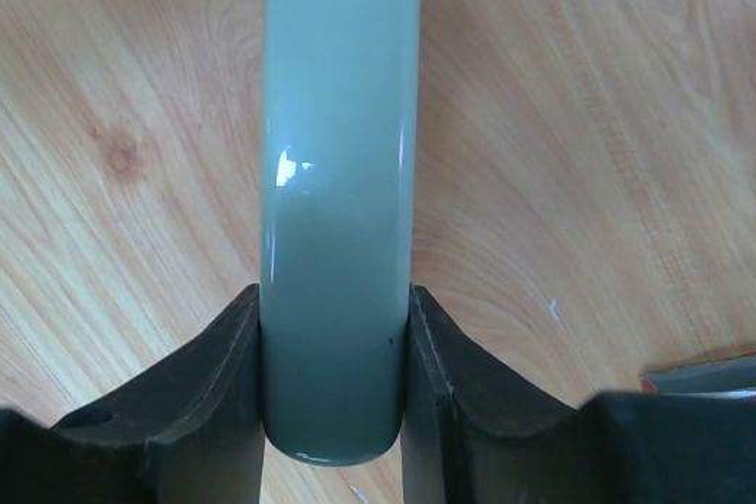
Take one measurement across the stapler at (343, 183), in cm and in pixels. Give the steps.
Physical size: about 2.6 cm
Endpoints: (261, 181), (412, 185)
Size in the image = sqrt((412 - 261)^2 + (185 - 181)^2) = 151 px
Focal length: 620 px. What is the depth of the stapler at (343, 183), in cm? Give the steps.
Depth = focal length * physical size / size in the image = 620 * 2.6 / 151 = 10.7 cm
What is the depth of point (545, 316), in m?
0.17
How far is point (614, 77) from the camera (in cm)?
15.0
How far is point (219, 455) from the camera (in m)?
0.09
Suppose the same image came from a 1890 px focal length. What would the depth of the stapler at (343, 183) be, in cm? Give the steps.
Depth = focal length * physical size / size in the image = 1890 * 2.6 / 151 = 32.5 cm
